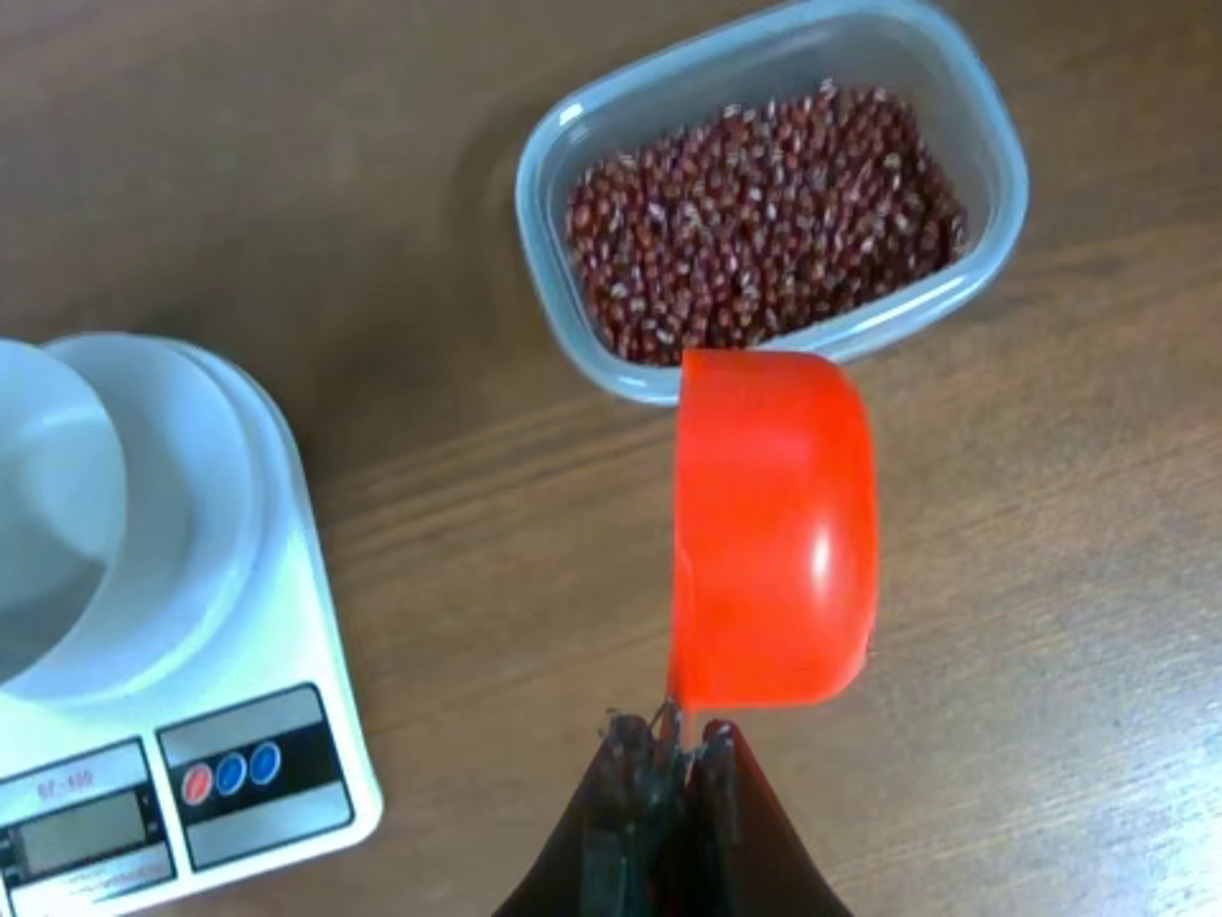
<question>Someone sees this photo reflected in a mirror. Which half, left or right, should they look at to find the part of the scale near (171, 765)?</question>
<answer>right</answer>
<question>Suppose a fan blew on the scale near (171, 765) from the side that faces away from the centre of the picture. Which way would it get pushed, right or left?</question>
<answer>right</answer>
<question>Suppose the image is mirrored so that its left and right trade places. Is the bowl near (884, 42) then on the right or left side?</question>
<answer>left</answer>
